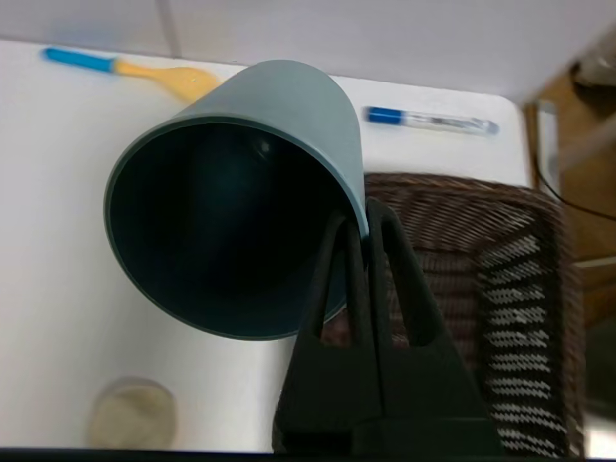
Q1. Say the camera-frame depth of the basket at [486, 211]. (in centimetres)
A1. 39.2

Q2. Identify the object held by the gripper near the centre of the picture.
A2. It is a grey-blue cup with a dark interior.

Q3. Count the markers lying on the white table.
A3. One marker

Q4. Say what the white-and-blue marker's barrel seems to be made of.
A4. Plastic

